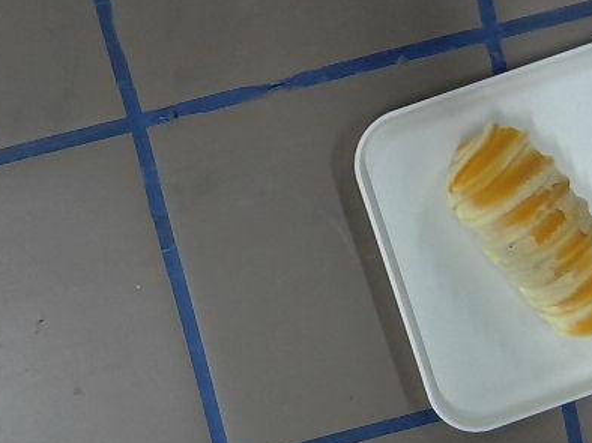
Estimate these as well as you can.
depth of the spot at 436,275 (millimetres): 472
depth at the spot at 583,161 (millimetres): 478
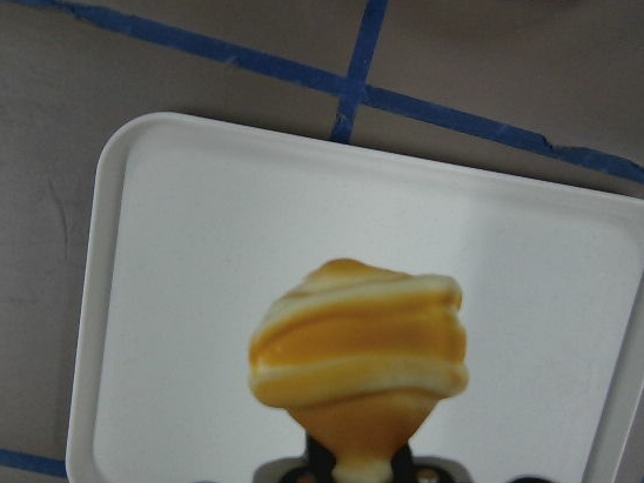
depth of the spot at 127,235 (millimetres): 278
depth at the spot at 544,306 (millimetres): 303
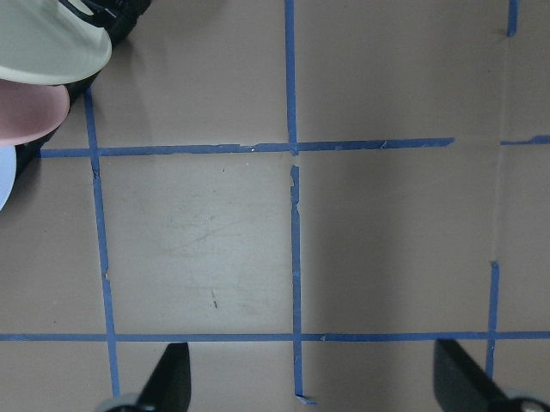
depth of the spot at 210,378 (millimetres): 522
depth at the spot at 92,259 (millimetres): 503
